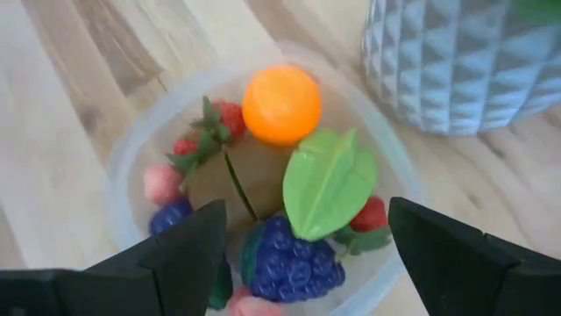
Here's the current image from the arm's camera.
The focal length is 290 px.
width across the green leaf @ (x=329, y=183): 5.7cm.
